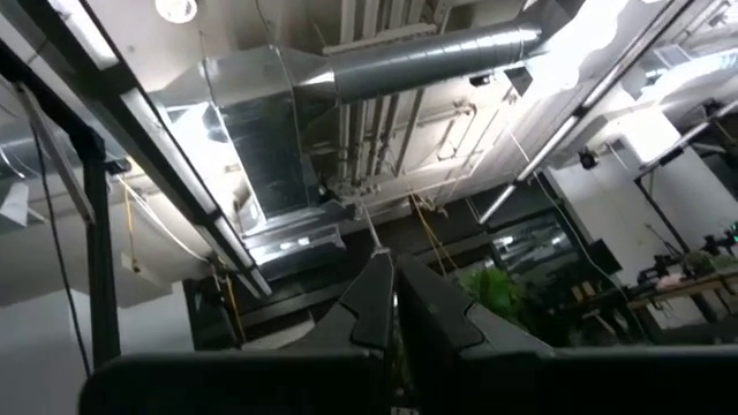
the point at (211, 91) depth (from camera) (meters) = 2.05
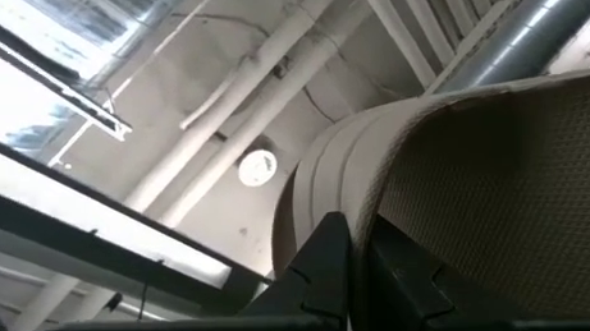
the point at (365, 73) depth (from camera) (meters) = 2.05
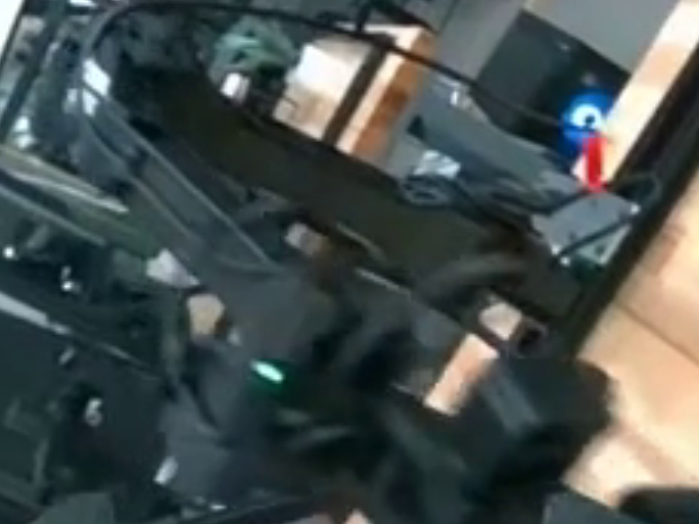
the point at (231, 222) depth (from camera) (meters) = 0.50
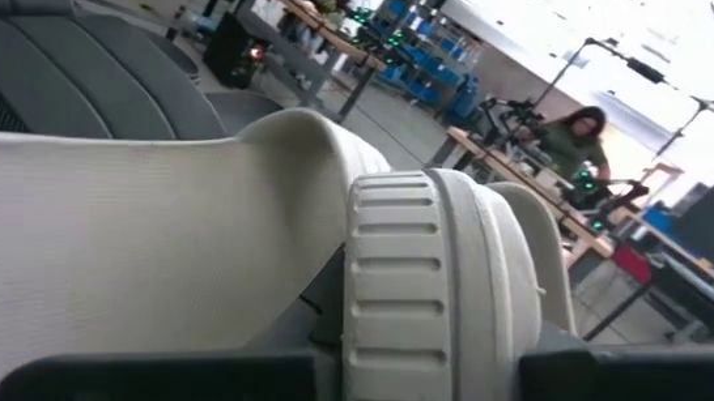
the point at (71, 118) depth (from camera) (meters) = 0.15
